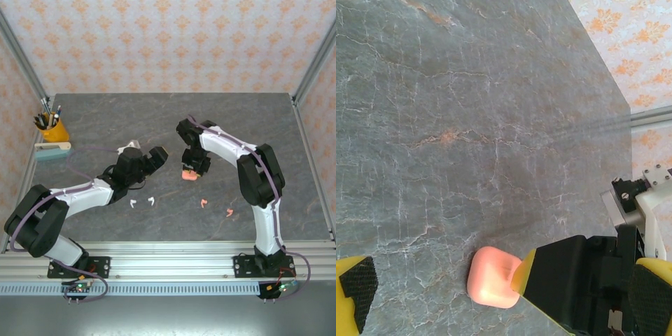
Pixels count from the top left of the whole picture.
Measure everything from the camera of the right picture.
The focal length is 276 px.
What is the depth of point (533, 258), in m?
0.201
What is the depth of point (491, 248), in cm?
23.0
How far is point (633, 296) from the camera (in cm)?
9.0
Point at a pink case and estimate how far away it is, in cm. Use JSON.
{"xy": [492, 276], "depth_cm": 22.0}
